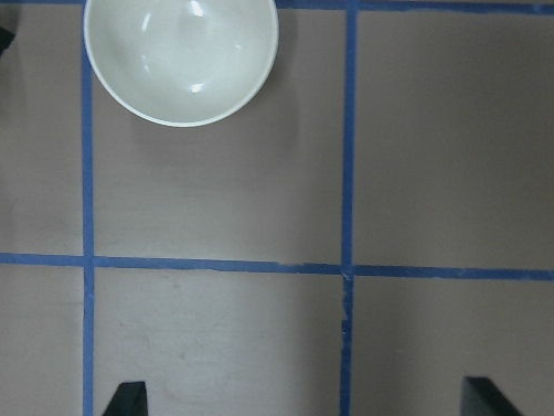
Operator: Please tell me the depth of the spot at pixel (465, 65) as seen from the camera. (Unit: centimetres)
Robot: 46.8 centimetres
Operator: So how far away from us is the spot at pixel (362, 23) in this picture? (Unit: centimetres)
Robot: 46.4 centimetres
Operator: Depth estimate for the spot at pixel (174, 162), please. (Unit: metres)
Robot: 0.468 metres
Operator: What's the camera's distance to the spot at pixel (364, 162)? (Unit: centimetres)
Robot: 47.1 centimetres
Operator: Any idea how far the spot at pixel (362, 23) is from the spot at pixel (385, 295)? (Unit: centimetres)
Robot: 24.9 centimetres
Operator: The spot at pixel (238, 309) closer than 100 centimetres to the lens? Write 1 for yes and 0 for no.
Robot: 1
